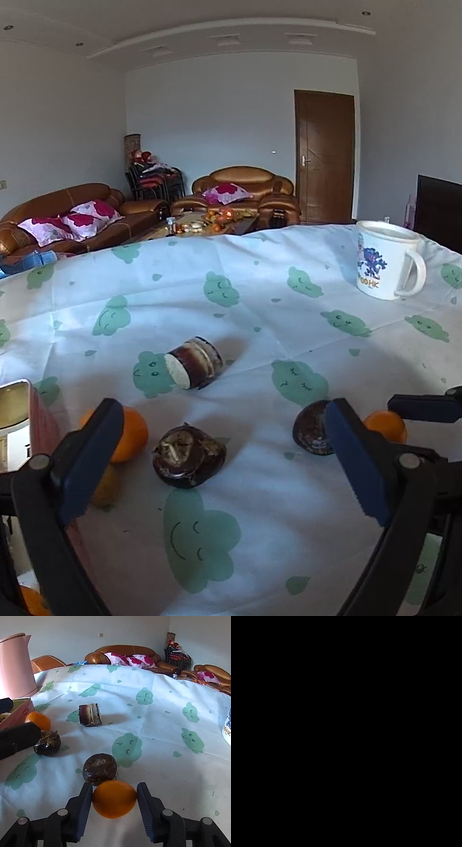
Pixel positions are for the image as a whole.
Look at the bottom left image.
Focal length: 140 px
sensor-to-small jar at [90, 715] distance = 21.8 cm.
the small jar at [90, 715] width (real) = 3.6 cm.
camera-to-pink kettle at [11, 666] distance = 26.2 cm.
